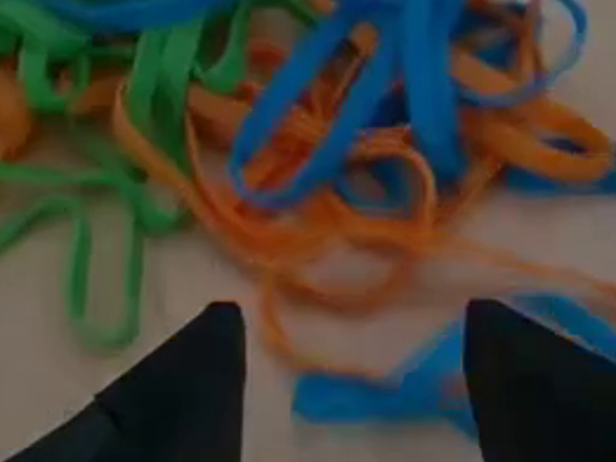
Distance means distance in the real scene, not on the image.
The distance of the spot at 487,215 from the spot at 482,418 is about 3.0 in.
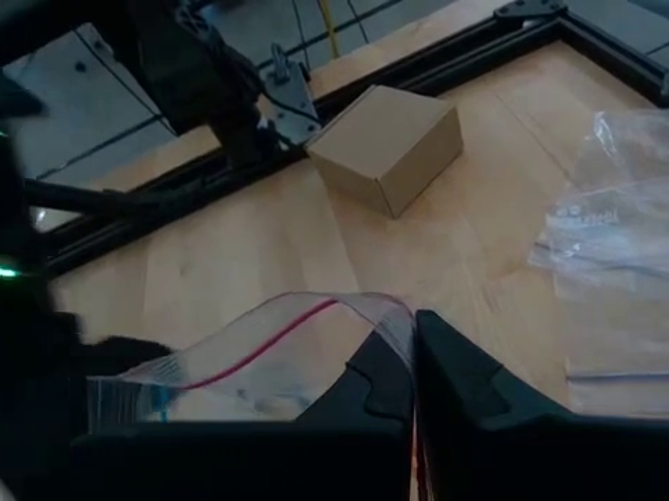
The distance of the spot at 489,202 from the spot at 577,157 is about 3.3 in.
